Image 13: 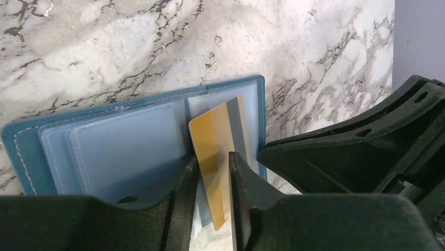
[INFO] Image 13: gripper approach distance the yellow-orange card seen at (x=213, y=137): 1.2 cm
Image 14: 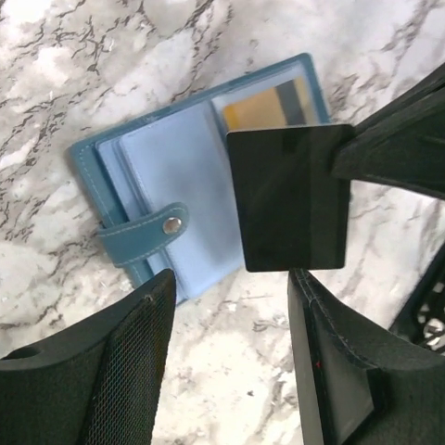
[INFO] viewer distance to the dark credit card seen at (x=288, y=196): 18.7 cm
